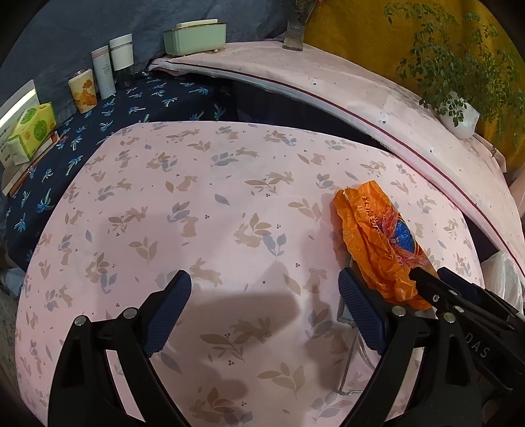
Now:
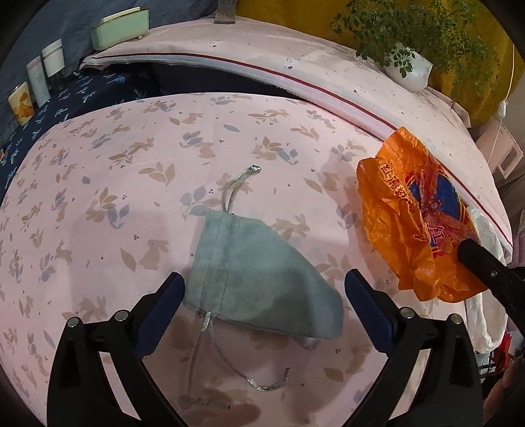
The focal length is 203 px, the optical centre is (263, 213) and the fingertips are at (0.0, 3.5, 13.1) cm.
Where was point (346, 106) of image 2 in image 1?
[423, 164]
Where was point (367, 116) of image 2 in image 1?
[437, 173]
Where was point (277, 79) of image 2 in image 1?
[373, 131]
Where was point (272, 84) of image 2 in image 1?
[368, 134]
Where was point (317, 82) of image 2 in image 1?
[403, 139]
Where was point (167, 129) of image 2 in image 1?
[299, 165]
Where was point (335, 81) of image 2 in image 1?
[416, 140]
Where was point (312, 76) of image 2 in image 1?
[400, 133]
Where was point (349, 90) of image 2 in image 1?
[427, 150]
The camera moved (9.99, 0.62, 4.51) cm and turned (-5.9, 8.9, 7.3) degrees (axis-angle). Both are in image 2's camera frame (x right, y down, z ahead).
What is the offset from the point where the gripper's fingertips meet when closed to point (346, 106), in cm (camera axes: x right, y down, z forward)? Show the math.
In image 1: (423, 164)
Lens distortion: too large to triangulate
Depth by eye ≈ 23.7 cm
Right of the camera ≈ 11.7 cm
Down from the camera ≈ -14.8 cm
Offset = (right, down, depth) - fingertips = (11.7, -14.8, 23.7) - (0.0, 3.5, 13.1) = (11.7, -18.3, 10.6) cm
Would closing now pinch that exact spot? no
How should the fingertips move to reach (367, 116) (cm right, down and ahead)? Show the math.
In image 1: (437, 173)
Lens distortion: too large to triangulate
Depth by eye ≈ 23.3 cm
Right of the camera ≈ 14.7 cm
Down from the camera ≈ -13.5 cm
Offset = (right, down, depth) - fingertips = (14.7, -13.5, 23.3) - (0.0, 3.5, 13.1) = (14.7, -17.0, 10.2) cm
Would closing now pinch that exact spot? no
